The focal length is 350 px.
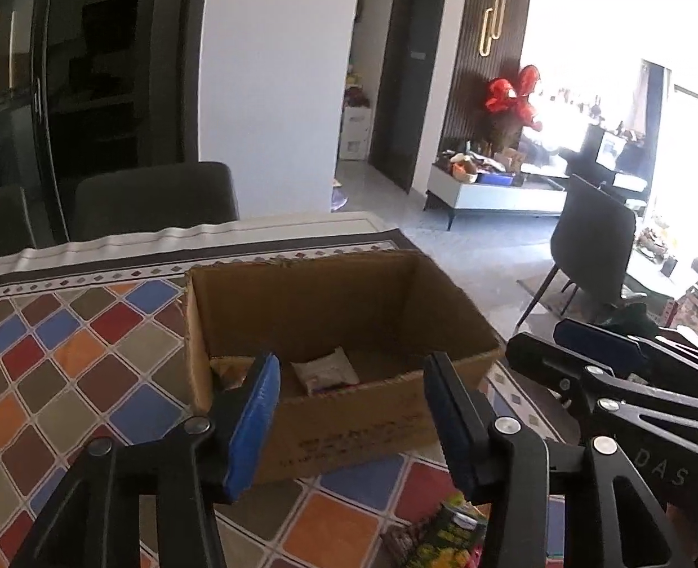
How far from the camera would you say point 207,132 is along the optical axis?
46.48 inches

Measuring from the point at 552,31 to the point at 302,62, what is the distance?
2.52 m

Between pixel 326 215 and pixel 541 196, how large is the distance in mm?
2636

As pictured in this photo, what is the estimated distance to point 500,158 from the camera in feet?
8.04

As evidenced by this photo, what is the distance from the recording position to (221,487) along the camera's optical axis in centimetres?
6.3

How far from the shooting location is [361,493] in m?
0.28

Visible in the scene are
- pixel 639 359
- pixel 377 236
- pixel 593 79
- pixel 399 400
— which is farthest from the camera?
pixel 593 79

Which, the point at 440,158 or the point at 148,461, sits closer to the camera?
the point at 148,461

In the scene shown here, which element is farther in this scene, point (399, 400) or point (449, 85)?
point (449, 85)

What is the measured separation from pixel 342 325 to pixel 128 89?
3.40m

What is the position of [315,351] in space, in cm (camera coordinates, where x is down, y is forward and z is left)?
(7.7, 38.7, 3.8)

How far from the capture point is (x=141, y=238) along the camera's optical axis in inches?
23.07

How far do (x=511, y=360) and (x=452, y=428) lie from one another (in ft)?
0.25

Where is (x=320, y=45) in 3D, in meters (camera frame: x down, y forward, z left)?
(-0.931, 1.130, 0.113)

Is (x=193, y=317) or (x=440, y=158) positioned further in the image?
(x=440, y=158)

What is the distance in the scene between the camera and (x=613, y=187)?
2663 millimetres

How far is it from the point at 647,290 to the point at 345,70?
188.4 centimetres

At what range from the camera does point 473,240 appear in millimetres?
2414

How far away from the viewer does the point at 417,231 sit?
239.8 centimetres

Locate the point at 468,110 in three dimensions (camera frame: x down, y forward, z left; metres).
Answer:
(-1.321, 2.316, -0.919)

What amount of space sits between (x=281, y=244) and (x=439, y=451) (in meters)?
0.45

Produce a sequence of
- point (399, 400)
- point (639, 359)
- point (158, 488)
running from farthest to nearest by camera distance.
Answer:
point (399, 400)
point (639, 359)
point (158, 488)

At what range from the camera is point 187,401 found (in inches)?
13.26
